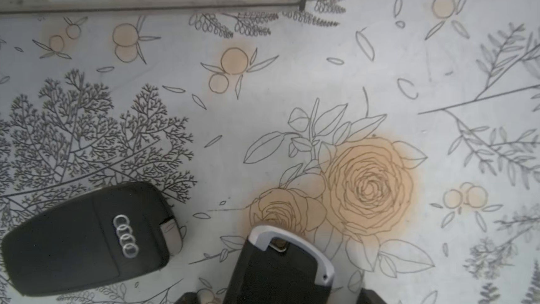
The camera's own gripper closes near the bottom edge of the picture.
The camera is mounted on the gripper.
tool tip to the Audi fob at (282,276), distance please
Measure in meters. Distance from the claw tips to the Audi fob at (282,276) is estimated at 0.017 m.
